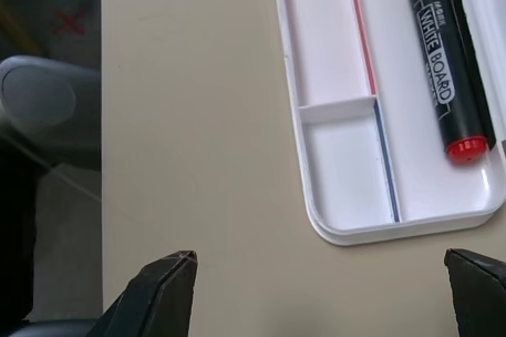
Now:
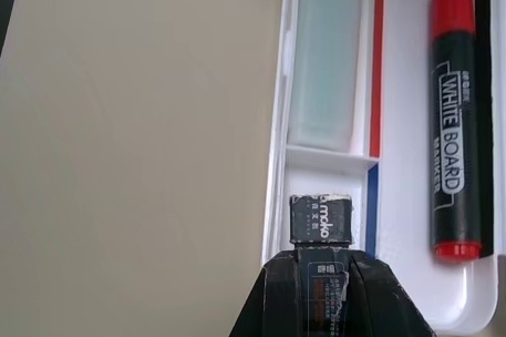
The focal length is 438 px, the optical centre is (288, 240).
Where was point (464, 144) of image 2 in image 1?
[448, 60]
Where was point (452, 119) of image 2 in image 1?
[434, 43]
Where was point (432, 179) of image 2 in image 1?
[431, 96]
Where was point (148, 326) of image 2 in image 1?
[232, 264]
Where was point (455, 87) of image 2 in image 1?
[431, 16]
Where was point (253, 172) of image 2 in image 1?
[283, 135]
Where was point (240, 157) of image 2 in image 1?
[272, 127]
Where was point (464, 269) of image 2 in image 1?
[480, 164]
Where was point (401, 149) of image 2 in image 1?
[399, 81]
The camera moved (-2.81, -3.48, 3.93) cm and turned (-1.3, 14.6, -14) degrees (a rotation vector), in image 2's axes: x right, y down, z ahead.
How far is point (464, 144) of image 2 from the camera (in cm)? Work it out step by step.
Match in image 1: (448, 60)
Lens distortion: small
Corrected for the turn = (448, 60) rotated by (1.3, -14.6, 14) degrees = (369, 89)
Disparity in x = 369 − 464 = -95 px
Pixels from centre = 369 − 288 = 81 px
Depth = (focal length × move right − pixels from centre × move ahead) / disparity = (438 × (-2.81) − 81 × 3.93) / (-95) = (-1230.78 − 318.33) / (-95) = -1549.11 / (-95) = 16.3 cm
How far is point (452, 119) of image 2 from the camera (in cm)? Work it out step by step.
Match in image 1: (434, 43)
Lens distortion: small
Corrected for the turn = (434, 43) rotated by (1.3, -14.6, 14) degrees = (361, 70)
Disparity in x = 361 − 452 = -91 px
Pixels from centre = 361 − 288 = 73 px
Depth = (focal length × move right − pixels from centre × move ahead) / disparity = (438 × (-2.81) − 73 × 3.93) / (-91) = (-1230.78 − 286.89) / (-91) = -1517.67 / (-91) = 16.7 cm
